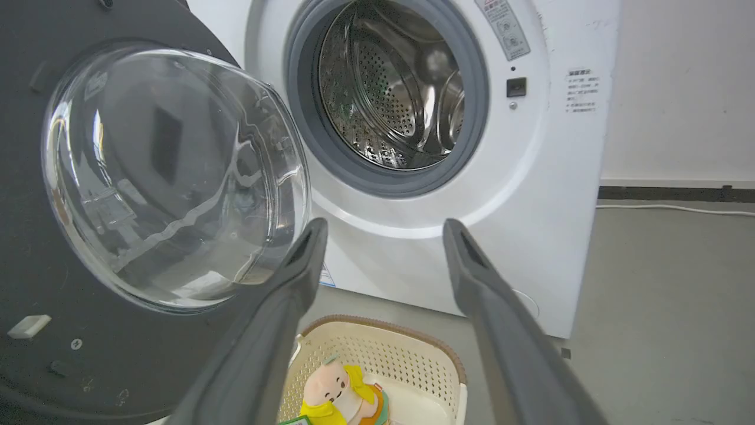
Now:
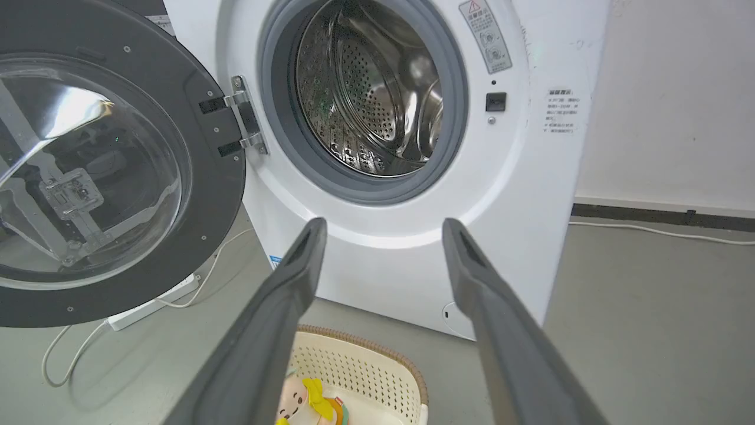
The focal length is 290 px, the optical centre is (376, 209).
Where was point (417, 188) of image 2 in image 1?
[442, 177]
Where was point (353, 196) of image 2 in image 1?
[380, 190]
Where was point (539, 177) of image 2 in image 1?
[564, 157]
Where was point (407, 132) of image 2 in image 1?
[426, 126]
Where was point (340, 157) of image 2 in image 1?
[363, 154]
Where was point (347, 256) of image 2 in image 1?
[377, 248]
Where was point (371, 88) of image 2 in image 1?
[389, 86]
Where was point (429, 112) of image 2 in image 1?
[447, 104]
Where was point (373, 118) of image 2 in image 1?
[392, 115]
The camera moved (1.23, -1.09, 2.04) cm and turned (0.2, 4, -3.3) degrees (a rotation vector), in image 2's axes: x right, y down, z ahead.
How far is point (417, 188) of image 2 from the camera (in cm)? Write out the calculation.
In image 1: (442, 177)
Lens distortion: small
Corrected for the turn = (442, 177) rotated by (-0.2, -4, 3.3) degrees = (423, 182)
Shift in x = 423 - 417 = 6 px, too small to triangulate
Depth by eye: about 44.7 cm
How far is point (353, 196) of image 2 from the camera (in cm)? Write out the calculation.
In image 1: (380, 190)
Lens distortion: small
Corrected for the turn = (380, 190) rotated by (-0.2, -4, 3.3) degrees = (361, 191)
Shift in x = 361 - 353 = 8 px, too small to triangulate
Depth by eye: about 51.4 cm
